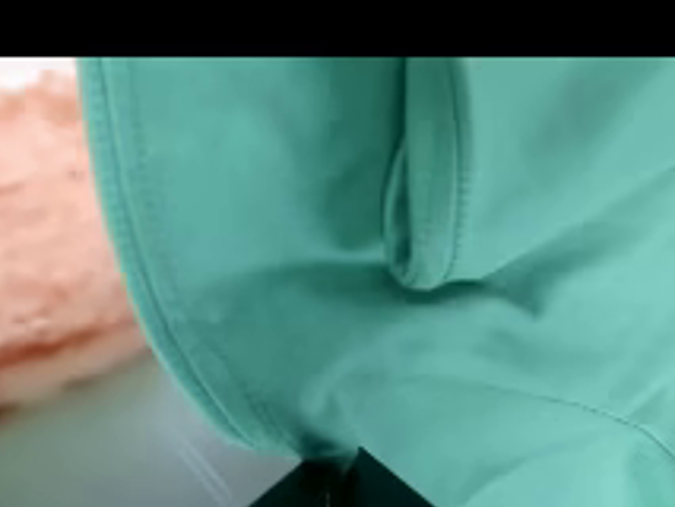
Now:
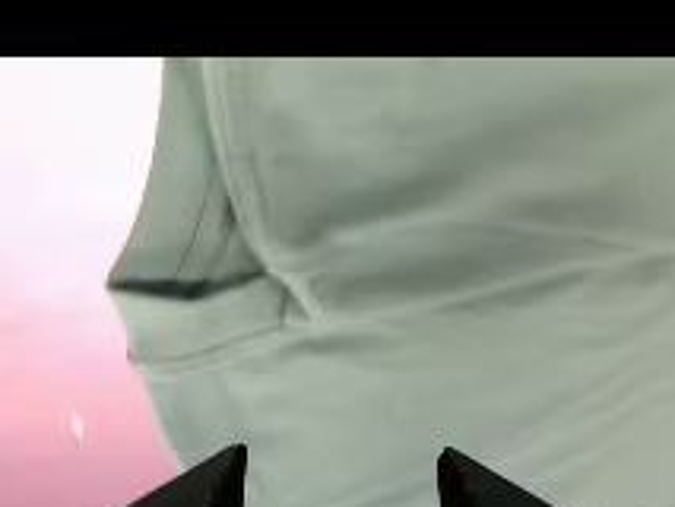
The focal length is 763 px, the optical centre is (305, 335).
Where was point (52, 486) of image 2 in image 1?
out of view
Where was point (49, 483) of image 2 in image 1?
out of view
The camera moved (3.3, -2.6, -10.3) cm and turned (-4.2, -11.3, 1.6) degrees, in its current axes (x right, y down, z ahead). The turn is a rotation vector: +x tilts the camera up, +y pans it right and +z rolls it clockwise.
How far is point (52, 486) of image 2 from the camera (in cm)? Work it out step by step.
In image 1: out of view, so can't triangulate
Depth ~ 27.3 cm
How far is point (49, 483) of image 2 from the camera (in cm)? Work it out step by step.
In image 1: out of view, so can't triangulate
Depth ~ 27.2 cm
